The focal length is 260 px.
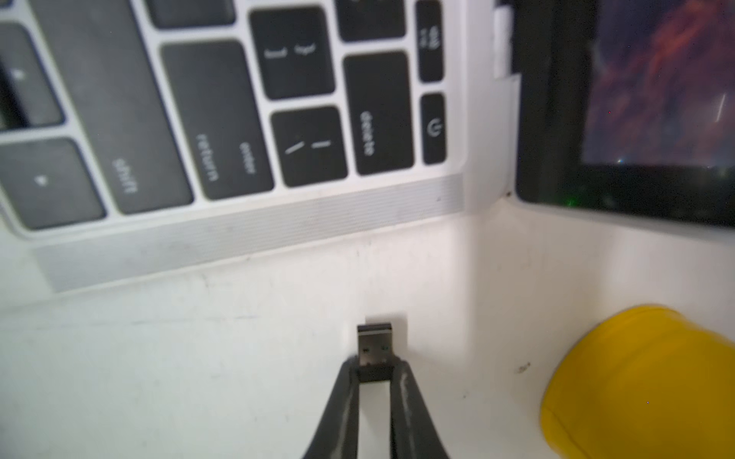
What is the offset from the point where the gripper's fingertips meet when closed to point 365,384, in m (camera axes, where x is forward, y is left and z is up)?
(-0.002, 0.002, -0.002)

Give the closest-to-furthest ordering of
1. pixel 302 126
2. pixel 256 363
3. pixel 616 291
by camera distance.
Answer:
pixel 302 126 → pixel 256 363 → pixel 616 291

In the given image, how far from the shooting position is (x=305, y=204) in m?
0.068

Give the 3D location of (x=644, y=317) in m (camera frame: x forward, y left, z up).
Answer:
(0.114, -0.122, -0.037)

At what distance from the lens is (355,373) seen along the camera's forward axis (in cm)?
8.6

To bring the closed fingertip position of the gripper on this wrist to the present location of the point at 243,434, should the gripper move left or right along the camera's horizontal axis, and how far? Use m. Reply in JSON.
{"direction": "left", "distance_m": 0.046}

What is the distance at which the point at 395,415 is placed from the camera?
2.68 inches

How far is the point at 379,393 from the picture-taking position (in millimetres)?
95

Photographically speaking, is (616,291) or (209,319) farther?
(616,291)

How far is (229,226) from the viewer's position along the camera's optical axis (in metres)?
0.066

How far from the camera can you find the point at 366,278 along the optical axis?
8.4 centimetres

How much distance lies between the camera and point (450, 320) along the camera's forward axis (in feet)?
0.316

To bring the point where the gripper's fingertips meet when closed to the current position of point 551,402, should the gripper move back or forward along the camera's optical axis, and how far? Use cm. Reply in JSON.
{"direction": "forward", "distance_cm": 2.3}

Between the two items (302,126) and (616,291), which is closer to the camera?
(302,126)

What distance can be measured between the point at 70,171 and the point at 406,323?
0.097 metres

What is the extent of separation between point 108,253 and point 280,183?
0.144ft

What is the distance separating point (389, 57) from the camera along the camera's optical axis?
0.061 m

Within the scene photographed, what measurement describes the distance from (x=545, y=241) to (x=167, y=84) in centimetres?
11.9

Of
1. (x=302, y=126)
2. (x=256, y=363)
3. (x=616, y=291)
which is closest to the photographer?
(x=302, y=126)

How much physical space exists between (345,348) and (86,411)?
0.261 feet

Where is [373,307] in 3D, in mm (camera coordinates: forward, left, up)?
(88, -1, -25)

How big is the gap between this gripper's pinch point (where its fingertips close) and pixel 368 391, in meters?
0.005

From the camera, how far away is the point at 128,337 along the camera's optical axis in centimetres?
7.4

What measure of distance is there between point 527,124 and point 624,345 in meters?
0.107

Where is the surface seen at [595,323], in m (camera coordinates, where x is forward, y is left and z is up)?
(0.114, -0.101, -0.040)

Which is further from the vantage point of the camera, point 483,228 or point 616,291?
point 616,291

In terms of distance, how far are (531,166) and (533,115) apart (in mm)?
12
